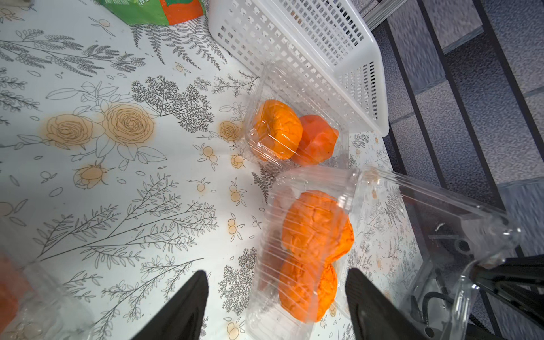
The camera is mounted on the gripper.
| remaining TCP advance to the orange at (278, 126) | 16 centimeters |
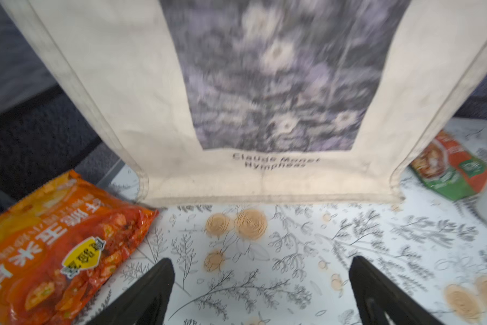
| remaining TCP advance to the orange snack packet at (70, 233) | 6 centimeters |
